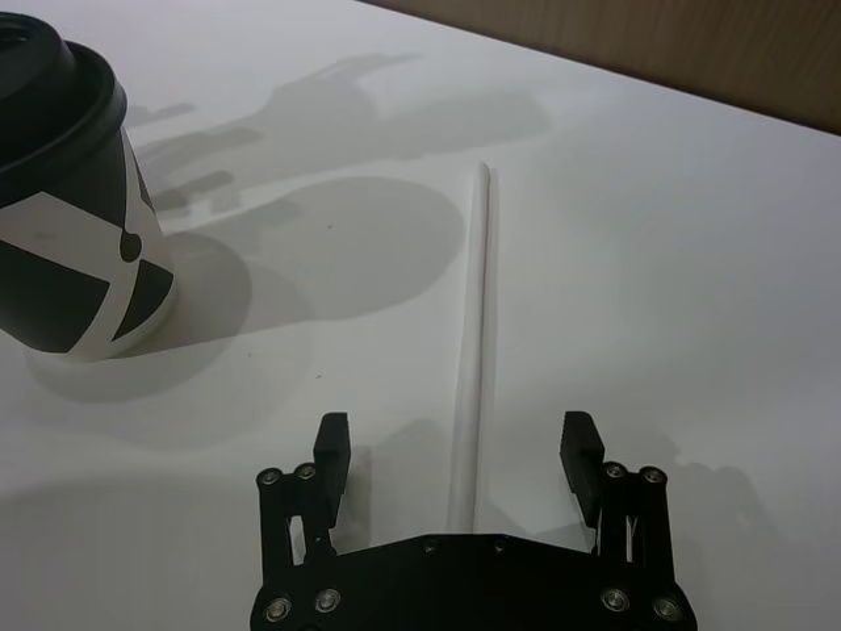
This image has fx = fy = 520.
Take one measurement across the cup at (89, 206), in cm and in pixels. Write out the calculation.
True size: about 11.0 cm
Endpoints: (89, 49), (89, 356)
Size in pixels = 356 - 49 = 307 px
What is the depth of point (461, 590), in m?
0.10
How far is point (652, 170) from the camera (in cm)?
28.9
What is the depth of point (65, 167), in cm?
14.3
